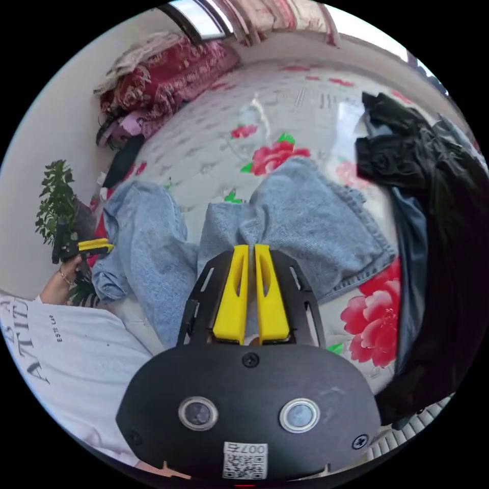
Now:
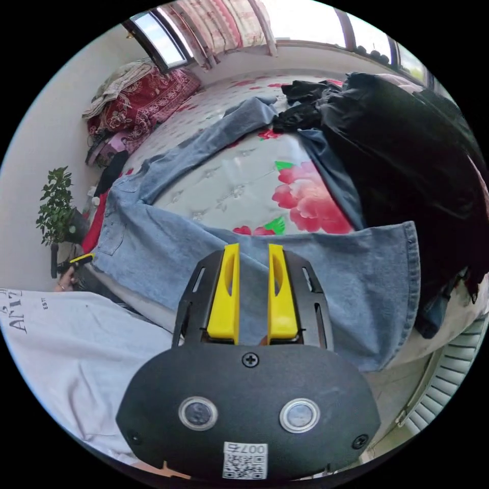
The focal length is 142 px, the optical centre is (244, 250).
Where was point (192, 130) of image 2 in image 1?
[227, 124]
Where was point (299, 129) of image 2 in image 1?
[394, 190]
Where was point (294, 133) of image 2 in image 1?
[383, 187]
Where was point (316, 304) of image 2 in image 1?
on the gripper
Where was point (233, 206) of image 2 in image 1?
hidden
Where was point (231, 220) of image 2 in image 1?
hidden
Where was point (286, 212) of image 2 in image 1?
[348, 339]
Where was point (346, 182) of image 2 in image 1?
[418, 309]
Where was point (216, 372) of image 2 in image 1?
on the gripper
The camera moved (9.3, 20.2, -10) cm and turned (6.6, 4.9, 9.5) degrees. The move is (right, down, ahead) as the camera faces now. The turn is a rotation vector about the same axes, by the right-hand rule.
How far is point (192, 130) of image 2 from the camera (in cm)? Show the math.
Same point in image 1: (227, 124)
Lens distortion: too large to triangulate
Estimated depth ≈ 49.9 cm
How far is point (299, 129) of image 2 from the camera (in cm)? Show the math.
Same point in image 1: (394, 190)
Lens distortion: too large to triangulate
Estimated depth ≈ 29.9 cm
